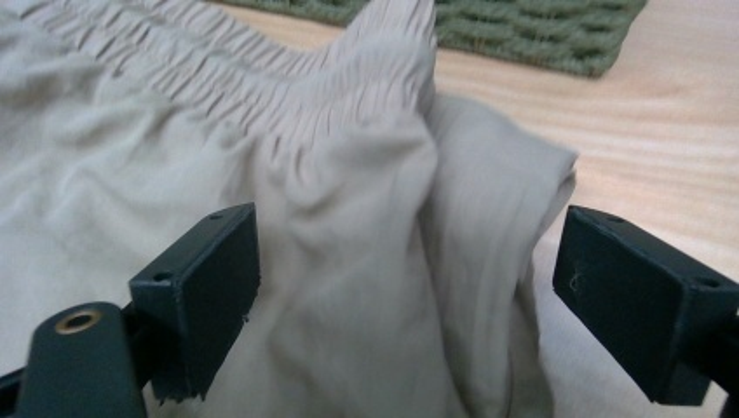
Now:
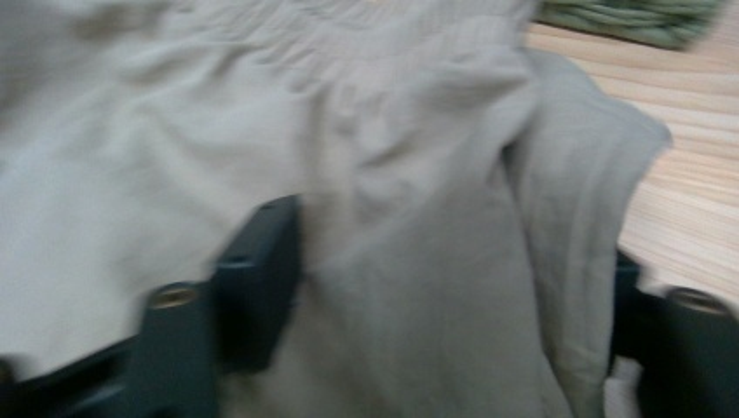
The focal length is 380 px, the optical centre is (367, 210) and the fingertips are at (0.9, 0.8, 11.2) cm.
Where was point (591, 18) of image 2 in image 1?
[514, 49]
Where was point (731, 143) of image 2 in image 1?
[637, 164]
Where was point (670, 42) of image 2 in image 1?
[585, 71]
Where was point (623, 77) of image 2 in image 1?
[545, 102]
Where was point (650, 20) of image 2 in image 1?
[566, 52]
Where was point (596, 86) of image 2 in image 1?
[513, 126]
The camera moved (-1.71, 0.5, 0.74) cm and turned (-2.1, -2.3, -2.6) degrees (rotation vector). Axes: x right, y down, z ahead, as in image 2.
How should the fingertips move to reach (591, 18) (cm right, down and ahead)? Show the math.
In image 1: (514, 49)
Lens distortion: small
Without the rotation = (514, 49) rotated by (2.1, 2.3, 2.6) degrees = (542, 37)
Parallax in x = 542 - 591 = -49 px
Pixels from centre = 542 - 367 = 175 px
Depth = (focal length * move right - pixels from centre * move ahead) / parallax = (380 * (-1.71) - 175 * 0.74) / (-49) = (-649.8 - 129.5) / (-49) = -779.3 / (-49) = 15.9 cm
Right of the camera = (x - centre x) * depth / focal length = (591 - 367) * 15.9 / 380 = 9.4 cm
Down from the camera = (y - centre y) * depth / focal length = (18 - 210) * 15.9 / 380 = -8.0 cm
Offset = (right, down, depth) - fingertips = (9.4, -8.0, 15.9) - (0.9, 0.8, 11.2) = (8.5, -8.8, 4.7) cm
Between the fingers? no
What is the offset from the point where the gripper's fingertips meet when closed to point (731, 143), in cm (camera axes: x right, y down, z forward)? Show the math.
In image 1: (637, 164)
Lens distortion: small
Without the rotation = (637, 164) rotated by (2.1, 2.3, 2.6) degrees = (664, 161)
Parallax in x = 664 - 731 = -67 px
Pixels from centre = 664 - 367 = 297 px
Depth = (focal length * move right - pixels from centre * move ahead) / parallax = (380 * (-1.71) - 297 * 0.74) / (-67) = (-649.8 - 219.78) / (-67) = -869.58 / (-67) = 13.0 cm
Right of the camera = (x - centre x) * depth / focal length = (731 - 367) * 13.0 / 380 = 12.5 cm
Down from the camera = (y - centre y) * depth / focal length = (143 - 210) * 13.0 / 380 = -2.3 cm
Offset = (right, down, depth) - fingertips = (12.5, -2.3, 13.0) - (0.9, 0.8, 11.2) = (11.6, -3.1, 1.8) cm
Between the fingers? no
